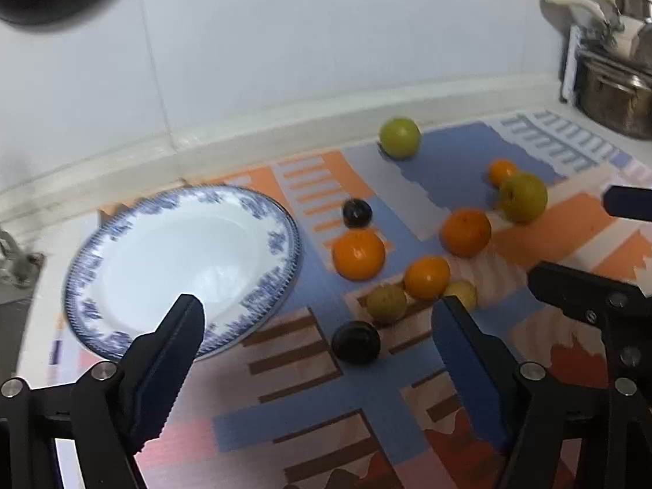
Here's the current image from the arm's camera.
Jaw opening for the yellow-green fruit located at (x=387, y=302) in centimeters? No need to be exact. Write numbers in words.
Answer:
three centimetres
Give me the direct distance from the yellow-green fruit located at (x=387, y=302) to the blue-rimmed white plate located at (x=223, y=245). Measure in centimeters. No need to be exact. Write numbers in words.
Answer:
sixteen centimetres
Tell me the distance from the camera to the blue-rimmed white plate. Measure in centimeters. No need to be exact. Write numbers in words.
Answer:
thirty-one centimetres
